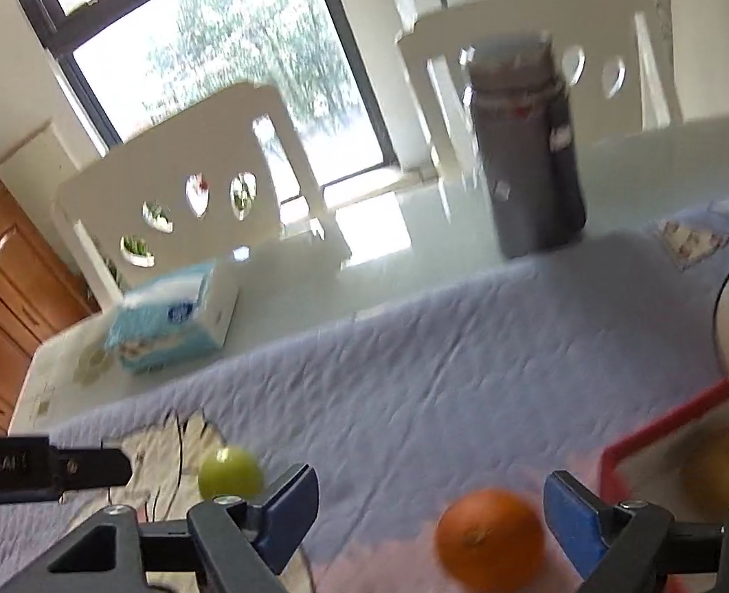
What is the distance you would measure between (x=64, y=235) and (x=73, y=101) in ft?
4.392

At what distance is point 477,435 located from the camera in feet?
1.017

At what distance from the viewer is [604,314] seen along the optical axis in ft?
1.091

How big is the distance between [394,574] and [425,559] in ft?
0.068

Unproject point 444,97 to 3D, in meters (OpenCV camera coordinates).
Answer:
(0.093, -0.251, 0.604)

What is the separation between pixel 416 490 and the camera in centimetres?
29.8

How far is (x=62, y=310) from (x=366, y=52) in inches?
56.63

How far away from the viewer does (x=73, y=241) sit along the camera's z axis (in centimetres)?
65.0

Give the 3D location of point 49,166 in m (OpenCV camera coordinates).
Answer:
(-1.214, -0.523, 1.656)

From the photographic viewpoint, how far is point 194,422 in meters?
0.399

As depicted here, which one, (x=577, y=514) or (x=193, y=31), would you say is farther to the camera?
(x=193, y=31)

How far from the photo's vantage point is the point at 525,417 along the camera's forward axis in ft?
1.004

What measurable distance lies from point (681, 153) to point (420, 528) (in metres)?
0.477

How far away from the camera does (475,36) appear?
56.3 centimetres

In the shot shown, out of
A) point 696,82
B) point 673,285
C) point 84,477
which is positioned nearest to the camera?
point 84,477

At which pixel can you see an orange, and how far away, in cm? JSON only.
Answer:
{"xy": [490, 539], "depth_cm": 21.8}

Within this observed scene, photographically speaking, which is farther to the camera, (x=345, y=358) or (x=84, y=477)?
(x=345, y=358)

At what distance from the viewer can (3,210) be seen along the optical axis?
4.872 feet
